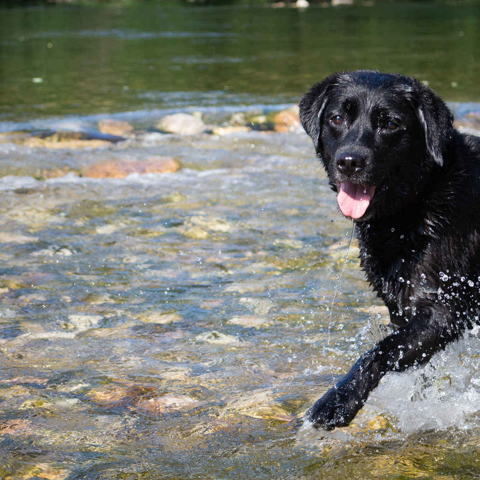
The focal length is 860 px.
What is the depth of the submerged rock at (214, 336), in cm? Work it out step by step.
Edges: (195, 337), (239, 339)
Physical size: about 25.6 cm
Apparent size = sqrt((239 - 195)^2 + (339 - 337)^2) = 44 px
Depth = focal length * physical size / apparent size = 860 * 25.6 / 44 = 500.4 cm
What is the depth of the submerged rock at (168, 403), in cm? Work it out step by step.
Edges: (137, 405), (196, 399)
Physical size: about 29.2 cm
Apparent size = sqrt((196 - 137)^2 + (405 - 399)^2) = 59 px
Depth = focal length * physical size / apparent size = 860 * 29.2 / 59 = 425.6 cm
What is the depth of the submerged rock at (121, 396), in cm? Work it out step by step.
Edges: (86, 395), (156, 388)
Physical size: about 35.0 cm
Apparent size = sqrt((156 - 86)^2 + (395 - 388)^2) = 70 px
Depth = focal length * physical size / apparent size = 860 * 35.0 / 70 = 430.0 cm
